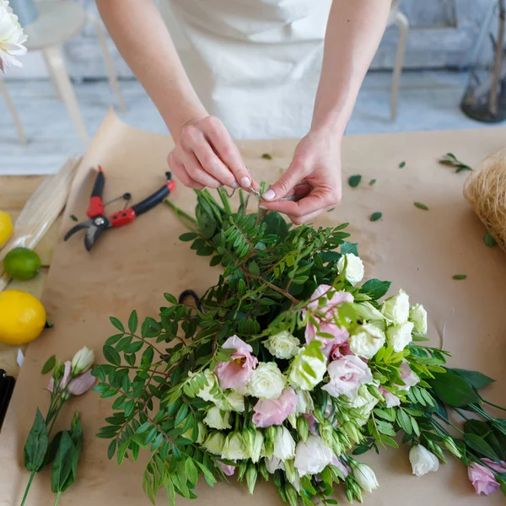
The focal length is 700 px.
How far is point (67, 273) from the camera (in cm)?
105.0
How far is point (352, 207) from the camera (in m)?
1.104
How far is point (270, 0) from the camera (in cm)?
111.9
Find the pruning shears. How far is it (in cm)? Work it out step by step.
Location: (117, 217)
Edge pixels: (63, 238), (174, 182)
Apparent size = sqrt((174 - 63)^2 + (238 - 182)^2) = 124 px
Actual size: about 19.4 cm
Depth = focal length * actual size / apparent size = 700 * 19.4 / 124 = 109.5 cm
